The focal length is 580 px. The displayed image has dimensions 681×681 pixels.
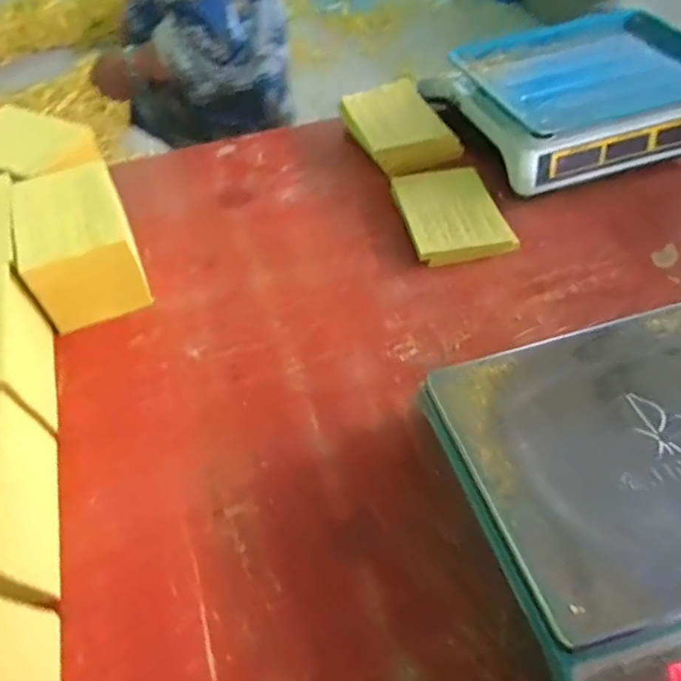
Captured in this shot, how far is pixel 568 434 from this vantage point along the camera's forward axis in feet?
1.555

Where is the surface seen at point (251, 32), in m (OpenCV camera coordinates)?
(-0.156, -0.530, 0.985)

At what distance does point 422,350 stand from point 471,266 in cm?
15.0

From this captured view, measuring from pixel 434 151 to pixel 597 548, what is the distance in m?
0.576

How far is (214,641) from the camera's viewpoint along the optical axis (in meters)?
0.467

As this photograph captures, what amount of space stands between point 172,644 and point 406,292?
1.467 ft

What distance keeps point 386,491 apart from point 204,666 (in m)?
0.213

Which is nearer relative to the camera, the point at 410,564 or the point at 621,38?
the point at 410,564

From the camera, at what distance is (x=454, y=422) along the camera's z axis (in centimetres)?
48.3

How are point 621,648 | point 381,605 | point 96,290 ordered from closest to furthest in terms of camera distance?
point 621,648 < point 381,605 < point 96,290

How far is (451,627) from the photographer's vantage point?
47.5cm

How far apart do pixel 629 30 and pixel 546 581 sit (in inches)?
31.32

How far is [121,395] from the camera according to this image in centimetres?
60.9

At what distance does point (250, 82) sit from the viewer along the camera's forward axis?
3.566 ft

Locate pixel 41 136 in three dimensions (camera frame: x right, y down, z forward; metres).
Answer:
(-0.386, -0.262, 0.709)

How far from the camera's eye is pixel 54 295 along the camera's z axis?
0.616 m

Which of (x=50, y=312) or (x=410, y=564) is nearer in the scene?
(x=410, y=564)

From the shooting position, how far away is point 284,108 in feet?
3.968

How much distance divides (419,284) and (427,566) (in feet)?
1.102

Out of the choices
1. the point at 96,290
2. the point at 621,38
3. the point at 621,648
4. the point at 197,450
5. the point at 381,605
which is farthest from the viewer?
the point at 621,38

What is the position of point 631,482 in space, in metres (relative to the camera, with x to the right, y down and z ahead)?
(0.215, 0.106, 0.453)

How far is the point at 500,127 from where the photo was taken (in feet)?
2.554
